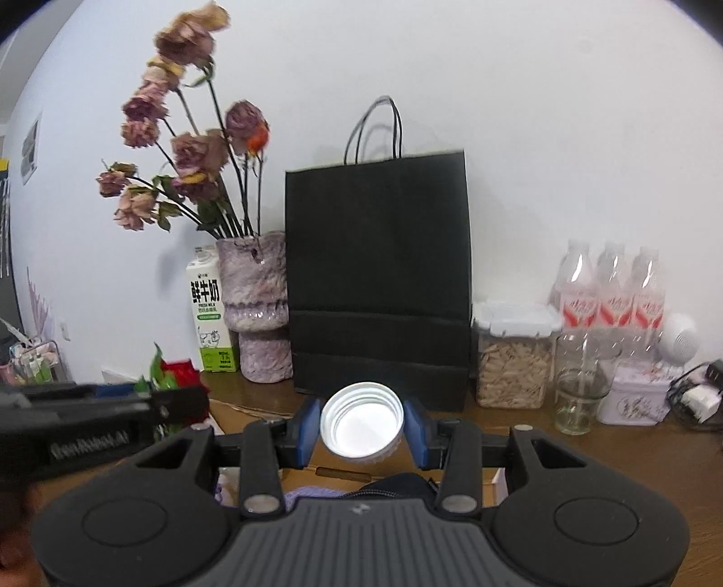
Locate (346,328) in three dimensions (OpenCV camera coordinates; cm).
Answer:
(-2.1, 0.3, 46.0)

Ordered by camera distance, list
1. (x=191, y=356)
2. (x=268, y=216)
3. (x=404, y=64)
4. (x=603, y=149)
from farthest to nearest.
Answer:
(x=191, y=356), (x=268, y=216), (x=404, y=64), (x=603, y=149)

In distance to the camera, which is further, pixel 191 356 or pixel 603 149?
pixel 191 356

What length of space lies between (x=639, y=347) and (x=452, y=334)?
30.1 cm

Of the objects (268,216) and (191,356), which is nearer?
(268,216)

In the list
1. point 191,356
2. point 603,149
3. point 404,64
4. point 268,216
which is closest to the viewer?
point 603,149

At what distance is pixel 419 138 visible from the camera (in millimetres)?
452

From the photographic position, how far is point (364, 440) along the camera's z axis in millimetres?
134

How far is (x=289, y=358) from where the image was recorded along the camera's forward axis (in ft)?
1.813

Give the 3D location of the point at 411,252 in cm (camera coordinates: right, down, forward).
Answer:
(6.0, -9.0, 40.1)

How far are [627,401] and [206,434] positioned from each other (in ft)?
1.512

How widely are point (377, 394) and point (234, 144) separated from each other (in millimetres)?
388

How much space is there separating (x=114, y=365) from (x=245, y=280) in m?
0.886

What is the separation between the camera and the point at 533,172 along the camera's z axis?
1.343 ft

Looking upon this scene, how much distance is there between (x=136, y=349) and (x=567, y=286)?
109.4 cm

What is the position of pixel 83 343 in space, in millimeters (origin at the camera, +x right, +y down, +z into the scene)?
(-1151, 72, 1034)

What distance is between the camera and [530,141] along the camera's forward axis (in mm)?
395

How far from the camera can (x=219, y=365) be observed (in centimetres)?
59.4

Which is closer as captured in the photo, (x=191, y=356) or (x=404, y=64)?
(x=404, y=64)

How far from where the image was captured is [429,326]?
416 millimetres

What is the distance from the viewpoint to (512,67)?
14.16 inches

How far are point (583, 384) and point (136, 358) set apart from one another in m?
1.122

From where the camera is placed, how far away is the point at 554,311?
411mm
